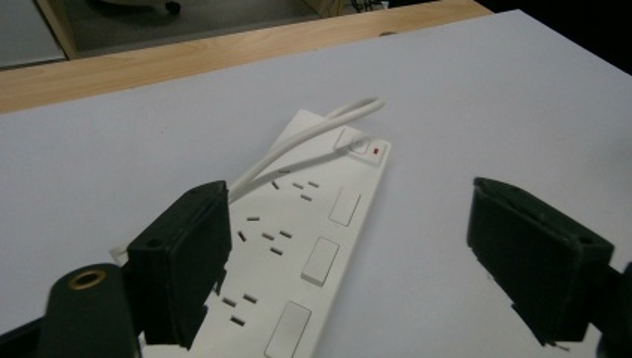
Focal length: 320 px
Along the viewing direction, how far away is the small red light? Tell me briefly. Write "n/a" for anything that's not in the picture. Roughly 25.4 centimetres from the viewpoint.
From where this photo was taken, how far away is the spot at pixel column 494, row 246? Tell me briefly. 8.4 centimetres, roughly.
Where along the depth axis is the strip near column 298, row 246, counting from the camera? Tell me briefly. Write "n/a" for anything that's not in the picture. Around 19.8 centimetres.
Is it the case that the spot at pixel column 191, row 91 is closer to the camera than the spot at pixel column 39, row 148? no
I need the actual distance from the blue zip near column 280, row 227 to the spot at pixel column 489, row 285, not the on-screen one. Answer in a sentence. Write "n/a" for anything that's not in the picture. n/a
